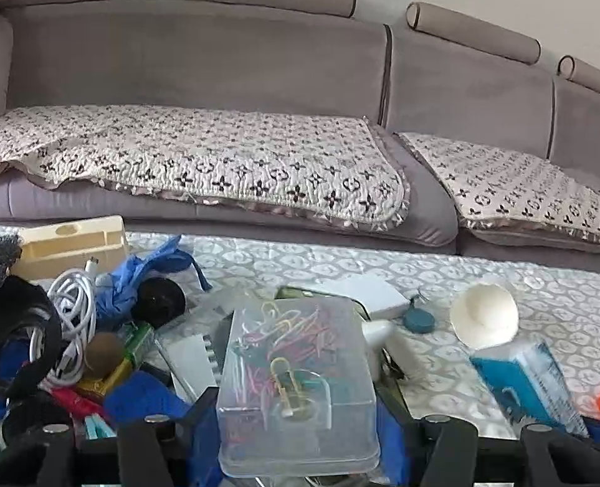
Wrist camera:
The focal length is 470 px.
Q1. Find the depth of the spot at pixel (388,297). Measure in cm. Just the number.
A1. 36.9

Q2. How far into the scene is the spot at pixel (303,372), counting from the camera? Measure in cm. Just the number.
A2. 13.0

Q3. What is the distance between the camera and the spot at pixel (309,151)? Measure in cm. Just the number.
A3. 92.8

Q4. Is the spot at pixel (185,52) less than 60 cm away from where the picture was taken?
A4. no

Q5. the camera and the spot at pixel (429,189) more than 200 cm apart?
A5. no

